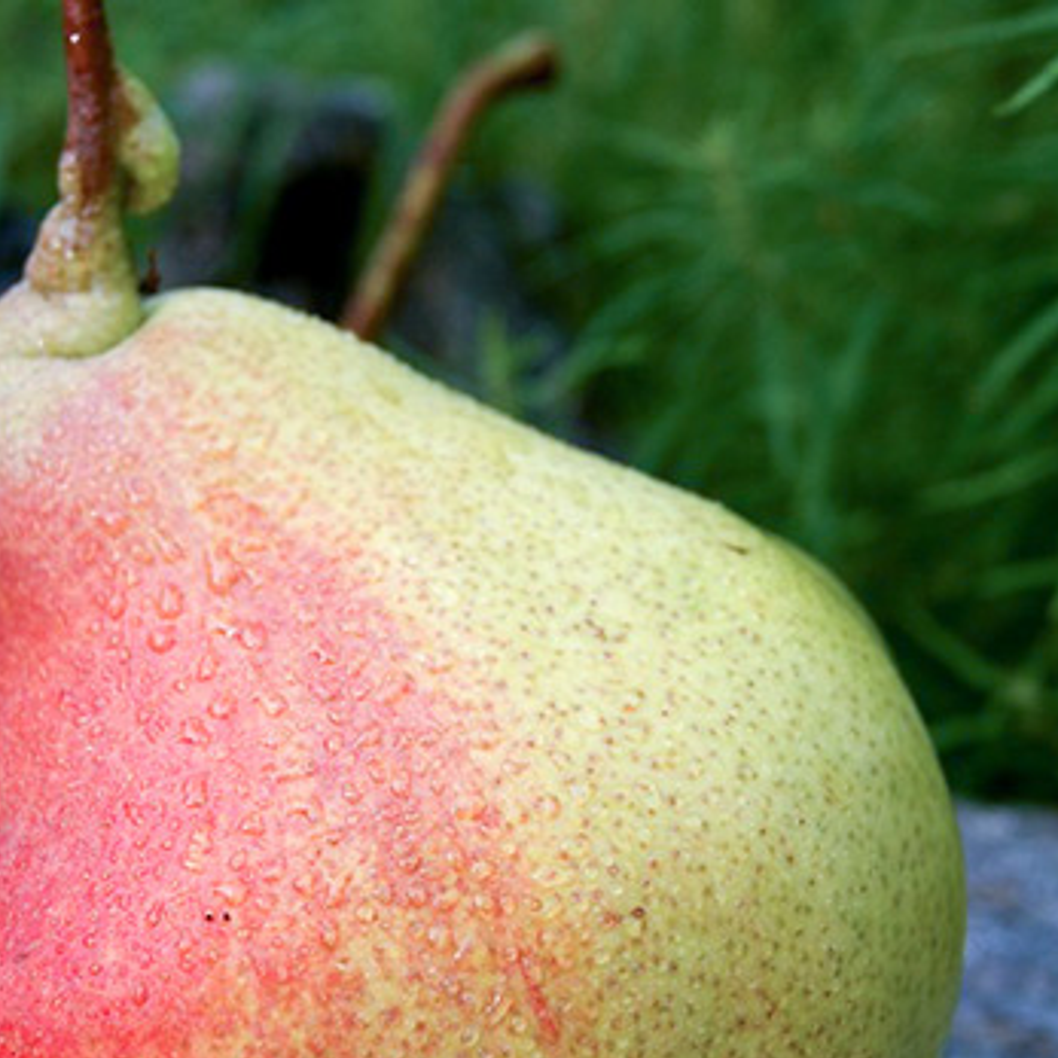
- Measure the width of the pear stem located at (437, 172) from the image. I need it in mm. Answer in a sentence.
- Measured across, the pear stem located at (437, 172) comes to 3 millimeters.
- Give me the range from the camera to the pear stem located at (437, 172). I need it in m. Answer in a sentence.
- The pear stem located at (437, 172) lies at roughly 0.292 meters from the camera.
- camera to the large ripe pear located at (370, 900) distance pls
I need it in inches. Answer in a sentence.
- Measured from the camera, the large ripe pear located at (370, 900) is 7.8 inches away.
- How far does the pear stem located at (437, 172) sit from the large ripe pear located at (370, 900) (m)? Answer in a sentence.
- Taking depth into account, the large ripe pear located at (370, 900) and the pear stem located at (437, 172) are 0.114 meters apart.
